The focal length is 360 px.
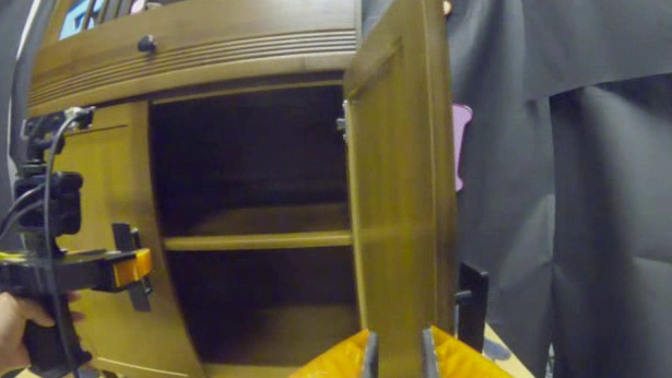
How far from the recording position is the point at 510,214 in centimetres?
99.8

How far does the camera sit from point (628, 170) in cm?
50.0

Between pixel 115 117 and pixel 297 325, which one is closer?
pixel 115 117

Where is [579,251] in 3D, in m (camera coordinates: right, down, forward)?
(0.622, 0.186, 0.732)

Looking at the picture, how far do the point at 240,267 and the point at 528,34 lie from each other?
1.121 meters

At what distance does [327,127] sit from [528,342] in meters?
1.038

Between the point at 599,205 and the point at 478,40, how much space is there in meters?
0.674

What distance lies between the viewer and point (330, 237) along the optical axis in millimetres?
448

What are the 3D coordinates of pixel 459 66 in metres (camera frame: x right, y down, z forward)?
(0.354, -0.420, 0.937)

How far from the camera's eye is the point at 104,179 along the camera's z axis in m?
0.417

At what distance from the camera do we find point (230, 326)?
0.662 meters

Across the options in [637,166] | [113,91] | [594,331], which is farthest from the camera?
[594,331]

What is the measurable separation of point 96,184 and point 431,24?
19.20 inches

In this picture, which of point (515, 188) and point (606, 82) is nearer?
point (606, 82)

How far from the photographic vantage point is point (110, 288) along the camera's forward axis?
27.5cm

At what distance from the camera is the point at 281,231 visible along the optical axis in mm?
503

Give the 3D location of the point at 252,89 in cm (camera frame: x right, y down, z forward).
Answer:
(-10.3, -13.5, 39.9)

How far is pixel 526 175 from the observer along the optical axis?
96.6 centimetres

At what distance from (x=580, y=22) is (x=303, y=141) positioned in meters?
0.742

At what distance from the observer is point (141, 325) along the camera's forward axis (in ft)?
1.429

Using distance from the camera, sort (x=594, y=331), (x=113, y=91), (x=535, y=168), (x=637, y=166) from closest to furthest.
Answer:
(x=113, y=91)
(x=637, y=166)
(x=594, y=331)
(x=535, y=168)

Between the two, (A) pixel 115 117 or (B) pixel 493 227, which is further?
(B) pixel 493 227

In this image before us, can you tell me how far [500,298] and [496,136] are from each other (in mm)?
616
